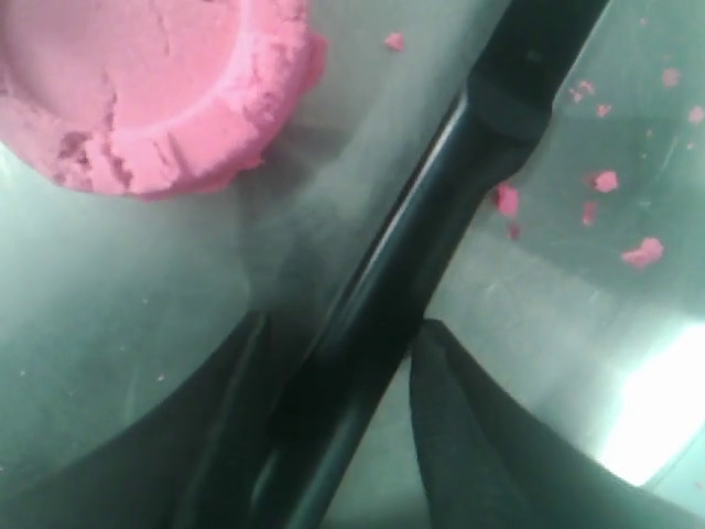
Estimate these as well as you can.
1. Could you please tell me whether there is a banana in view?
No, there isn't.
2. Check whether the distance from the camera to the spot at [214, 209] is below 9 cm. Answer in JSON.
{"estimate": false}
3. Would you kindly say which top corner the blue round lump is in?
The top left, but it's pink, not blue.
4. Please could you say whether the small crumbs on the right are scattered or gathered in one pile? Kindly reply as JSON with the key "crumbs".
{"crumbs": "scattered"}
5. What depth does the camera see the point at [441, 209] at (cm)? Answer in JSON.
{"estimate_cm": 10.8}
